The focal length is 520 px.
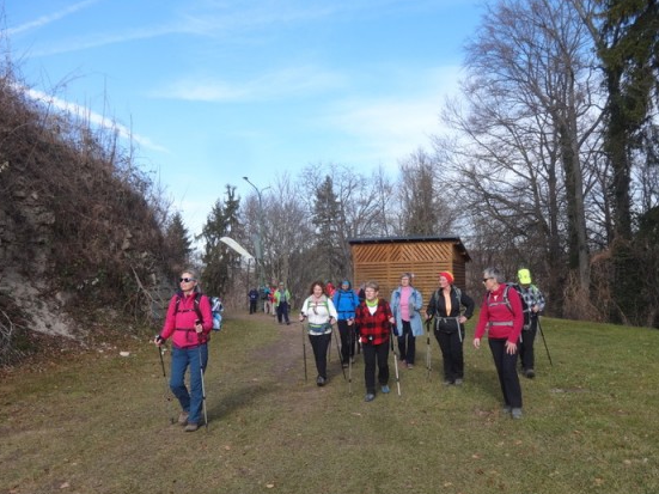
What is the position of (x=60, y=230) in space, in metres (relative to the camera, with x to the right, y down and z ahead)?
(-7.70, -0.47, 14.96)

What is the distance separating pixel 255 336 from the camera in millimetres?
17809

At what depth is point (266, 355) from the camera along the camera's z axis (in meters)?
13.6

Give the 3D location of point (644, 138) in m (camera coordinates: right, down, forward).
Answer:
(13.55, -4.68, 22.00)

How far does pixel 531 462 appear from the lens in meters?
5.14

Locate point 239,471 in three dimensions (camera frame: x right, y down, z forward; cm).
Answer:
(-92, 231, 526)

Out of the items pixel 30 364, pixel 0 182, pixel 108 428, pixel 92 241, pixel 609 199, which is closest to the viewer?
pixel 108 428

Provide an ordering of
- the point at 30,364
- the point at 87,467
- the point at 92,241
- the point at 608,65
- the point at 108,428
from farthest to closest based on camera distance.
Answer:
the point at 608,65
the point at 92,241
the point at 30,364
the point at 108,428
the point at 87,467

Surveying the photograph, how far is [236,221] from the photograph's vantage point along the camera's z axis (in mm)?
64864

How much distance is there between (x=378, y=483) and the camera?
15.8ft

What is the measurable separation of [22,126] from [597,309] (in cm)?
2475

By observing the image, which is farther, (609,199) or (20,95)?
(609,199)

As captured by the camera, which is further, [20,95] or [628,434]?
[20,95]

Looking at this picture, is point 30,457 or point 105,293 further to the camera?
point 105,293

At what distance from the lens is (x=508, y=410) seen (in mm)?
6891

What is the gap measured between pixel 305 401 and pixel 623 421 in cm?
447

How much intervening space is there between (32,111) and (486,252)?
2766 centimetres

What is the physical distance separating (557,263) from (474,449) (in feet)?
93.1

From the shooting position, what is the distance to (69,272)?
48.0ft

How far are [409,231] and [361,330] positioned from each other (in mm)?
40381

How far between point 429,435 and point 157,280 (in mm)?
13949

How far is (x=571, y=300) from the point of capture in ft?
84.3

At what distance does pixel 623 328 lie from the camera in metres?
18.7
